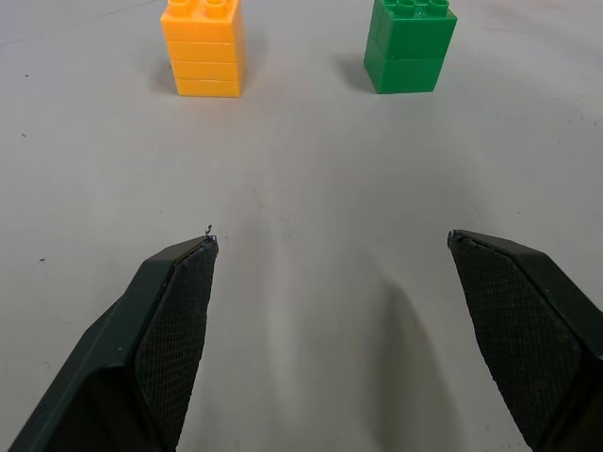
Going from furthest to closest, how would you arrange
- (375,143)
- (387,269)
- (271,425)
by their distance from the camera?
(375,143), (387,269), (271,425)

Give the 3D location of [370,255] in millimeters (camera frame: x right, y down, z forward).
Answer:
(26, 11, 138)

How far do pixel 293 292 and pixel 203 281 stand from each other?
4.5 centimetres

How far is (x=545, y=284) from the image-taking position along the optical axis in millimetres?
67

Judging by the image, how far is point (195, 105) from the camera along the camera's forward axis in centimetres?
19.8

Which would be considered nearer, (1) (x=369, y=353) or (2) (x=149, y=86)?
(1) (x=369, y=353)

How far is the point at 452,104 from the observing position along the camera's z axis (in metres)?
0.206

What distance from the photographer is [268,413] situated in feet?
0.335

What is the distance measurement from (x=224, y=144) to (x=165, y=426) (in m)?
0.138

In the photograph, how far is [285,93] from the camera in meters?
0.210

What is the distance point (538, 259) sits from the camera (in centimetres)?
7.3

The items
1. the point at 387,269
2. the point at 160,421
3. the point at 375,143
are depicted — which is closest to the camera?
the point at 160,421

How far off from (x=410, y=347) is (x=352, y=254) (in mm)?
38

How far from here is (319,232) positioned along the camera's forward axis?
14.5 cm

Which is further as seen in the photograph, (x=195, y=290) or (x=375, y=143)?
(x=375, y=143)

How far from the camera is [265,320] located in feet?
0.393

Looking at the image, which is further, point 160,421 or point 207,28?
point 207,28

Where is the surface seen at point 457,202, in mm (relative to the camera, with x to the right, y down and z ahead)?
(67, -10, 158)

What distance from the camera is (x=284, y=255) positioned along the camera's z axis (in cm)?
13.7

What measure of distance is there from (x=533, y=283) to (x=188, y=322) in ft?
0.220

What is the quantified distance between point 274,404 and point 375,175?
0.346 feet

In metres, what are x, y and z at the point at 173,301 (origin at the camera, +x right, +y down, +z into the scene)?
(-0.024, 0.014, 0.069)

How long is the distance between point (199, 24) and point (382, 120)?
10.1 centimetres
